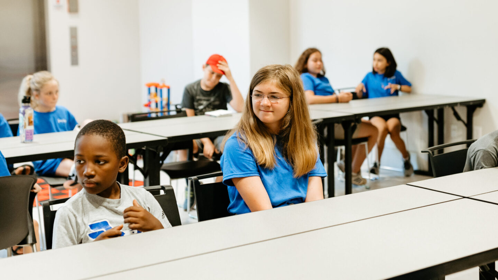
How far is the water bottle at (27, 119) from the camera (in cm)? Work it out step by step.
Edge pixels: (26, 96), (26, 142)
Actual size ≈ 26.3 cm
Size in the image = 142 − 96 = 46 px
Focal length ≈ 480 px
Distance = focal length × actual size ÷ size in the image = 480 × 26.3 ÷ 46 = 274.4 cm
